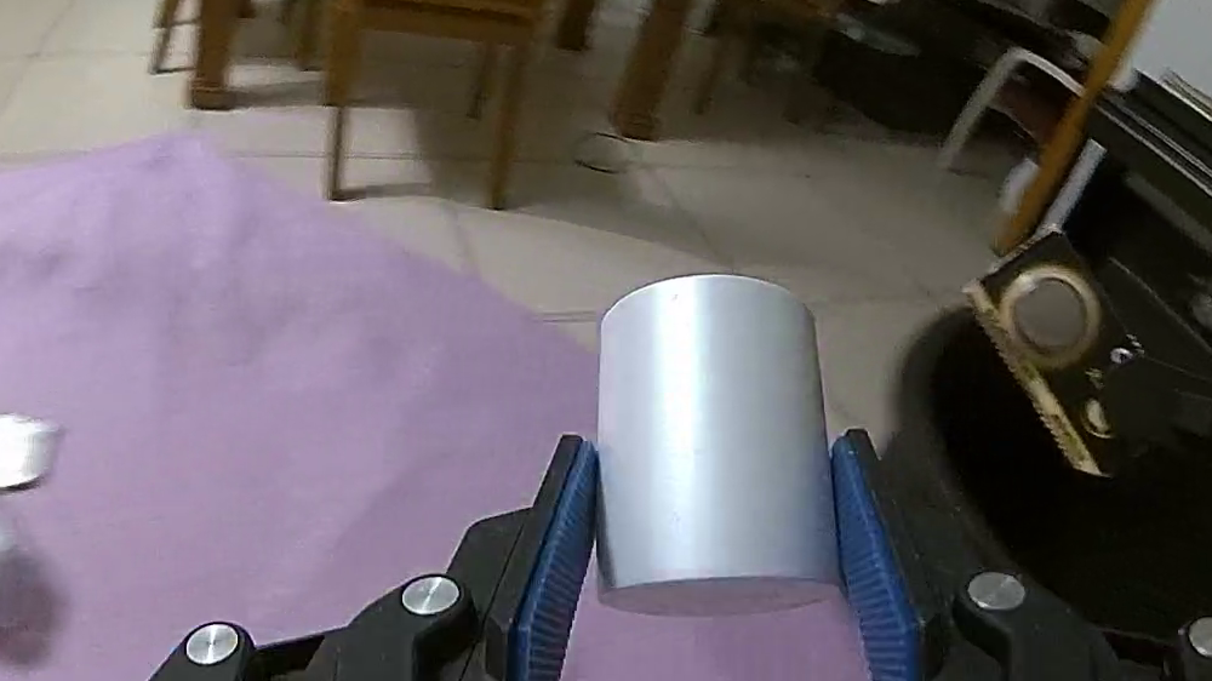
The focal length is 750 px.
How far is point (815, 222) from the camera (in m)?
2.305
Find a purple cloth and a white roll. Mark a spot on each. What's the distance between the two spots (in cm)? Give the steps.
Purple cloth: pixel (291, 405), depth ≈ 21.5 cm
White roll: pixel (715, 514), depth ≈ 9.9 cm
Gap across the image ≈ 14.0 cm
Depth gap = 21.5 − 9.9 = 11.6 cm
Total distance = √(gap across the image² + depth gap²) = √(14.0² + 11.6²) = 18.2 cm
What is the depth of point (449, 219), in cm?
164.4
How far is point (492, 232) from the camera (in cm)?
167.4
